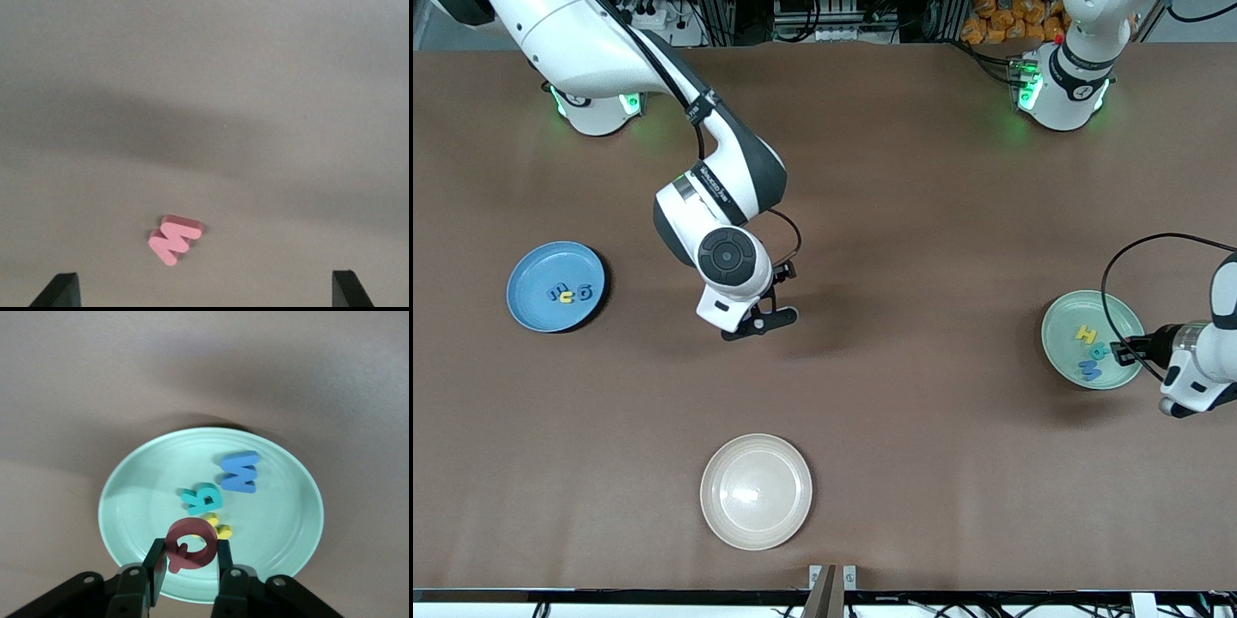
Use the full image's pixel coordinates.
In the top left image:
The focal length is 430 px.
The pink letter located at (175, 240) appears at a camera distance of 27.3 centimeters.
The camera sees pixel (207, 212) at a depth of 27.1 centimeters.
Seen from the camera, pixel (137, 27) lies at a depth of 22.0 centimeters.
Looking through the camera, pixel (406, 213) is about 26.1 centimeters away.
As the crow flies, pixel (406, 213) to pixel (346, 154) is 5.9 centimeters.
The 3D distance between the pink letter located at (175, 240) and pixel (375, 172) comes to 12.9 centimeters.
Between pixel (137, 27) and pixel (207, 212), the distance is 12.0 centimeters.
